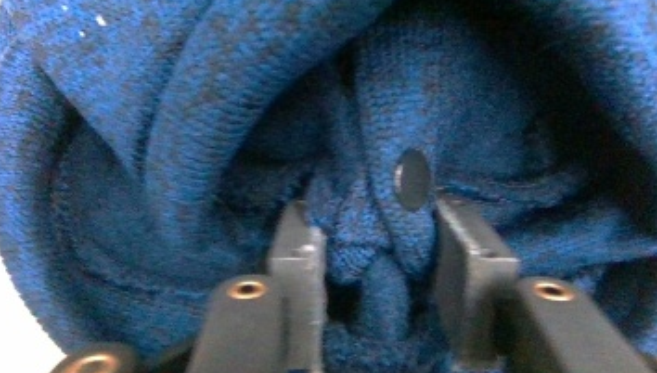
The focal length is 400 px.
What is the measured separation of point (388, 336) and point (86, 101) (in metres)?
0.077

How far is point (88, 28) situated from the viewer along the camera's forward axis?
78mm

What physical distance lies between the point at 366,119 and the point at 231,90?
0.033 metres

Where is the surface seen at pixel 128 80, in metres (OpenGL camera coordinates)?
(-0.037, 0.020, -0.077)

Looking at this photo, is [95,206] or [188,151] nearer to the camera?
[188,151]

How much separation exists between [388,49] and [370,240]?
4.9 centimetres

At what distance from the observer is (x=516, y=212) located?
0.093 m

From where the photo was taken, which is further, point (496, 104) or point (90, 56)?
point (496, 104)

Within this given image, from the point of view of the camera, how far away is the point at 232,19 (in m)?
0.071

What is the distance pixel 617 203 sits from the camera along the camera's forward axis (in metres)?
0.097

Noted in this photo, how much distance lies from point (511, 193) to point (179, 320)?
0.082 m

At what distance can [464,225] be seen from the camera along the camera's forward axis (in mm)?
78

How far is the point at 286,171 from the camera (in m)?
0.093

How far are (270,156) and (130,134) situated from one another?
1.13 inches

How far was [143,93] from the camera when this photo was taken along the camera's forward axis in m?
0.077

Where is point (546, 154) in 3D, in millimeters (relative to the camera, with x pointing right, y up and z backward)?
(52, 8, -95)

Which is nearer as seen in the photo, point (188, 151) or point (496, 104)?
point (188, 151)

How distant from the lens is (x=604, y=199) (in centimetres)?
9.4

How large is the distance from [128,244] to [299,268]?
4.8cm

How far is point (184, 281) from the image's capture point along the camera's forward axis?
94 mm

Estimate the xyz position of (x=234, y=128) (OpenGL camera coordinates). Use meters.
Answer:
(-0.017, 0.011, -0.076)
